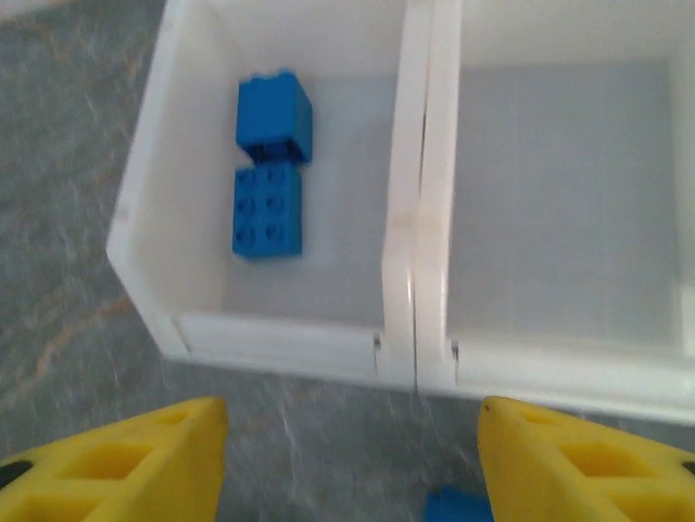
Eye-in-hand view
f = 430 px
> Cutting away the image from the bottom up, is the blue plastic brick near x=274, y=111 gone before the blue lego near x=450, y=505?
No
> If the photo were cut vertically halfway between the blue plastic brick near x=274, y=111 and the blue lego near x=450, y=505, would the blue lego near x=450, y=505 be on the right or left piece?
Right
> Which side of the blue plastic brick near x=274, y=111 would I tap, right or left as seen in the image, to move it farther from the blue lego near x=450, y=505?
Right
> Reading the photo row by row from the top, which of the blue plastic brick near x=274, y=111 or the blue lego near x=450, y=505 would you reach first?
The blue plastic brick
